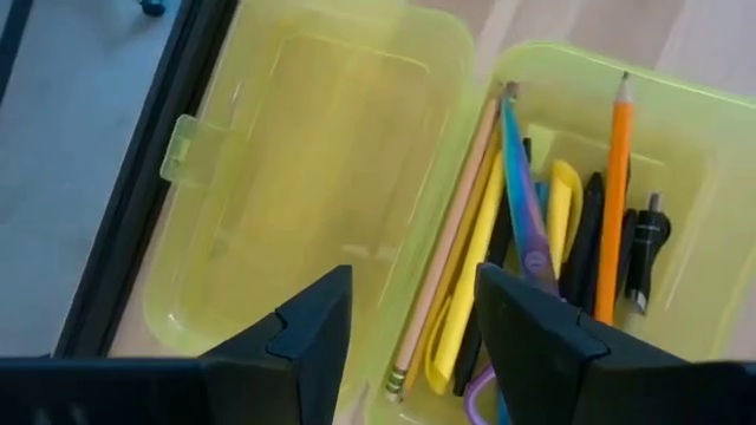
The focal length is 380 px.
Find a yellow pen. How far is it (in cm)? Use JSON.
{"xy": [463, 296], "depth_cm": 21.2}
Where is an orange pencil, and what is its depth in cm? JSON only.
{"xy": [623, 104], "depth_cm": 18.6}
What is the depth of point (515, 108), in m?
0.216
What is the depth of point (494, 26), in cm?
21.8
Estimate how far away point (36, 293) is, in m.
1.320
